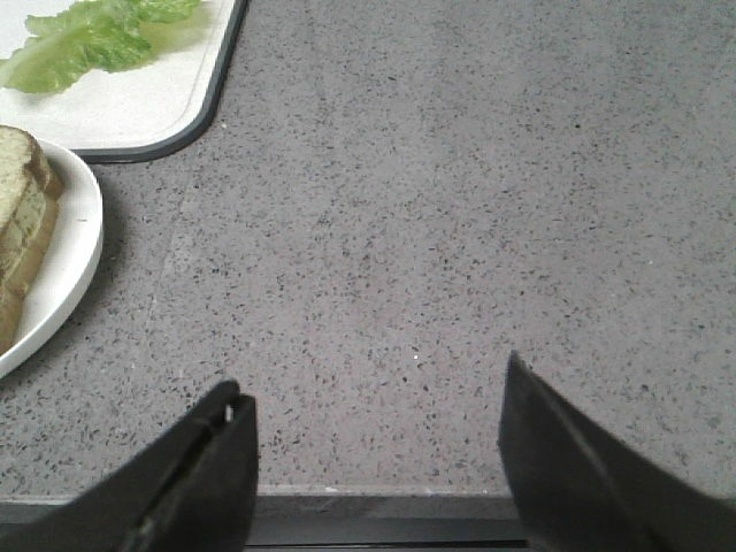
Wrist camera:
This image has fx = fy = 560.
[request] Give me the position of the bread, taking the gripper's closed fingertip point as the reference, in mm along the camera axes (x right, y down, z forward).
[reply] (-173, -71, 175)
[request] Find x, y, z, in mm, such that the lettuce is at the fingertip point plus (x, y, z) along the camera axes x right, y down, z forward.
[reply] (-192, -193, 287)
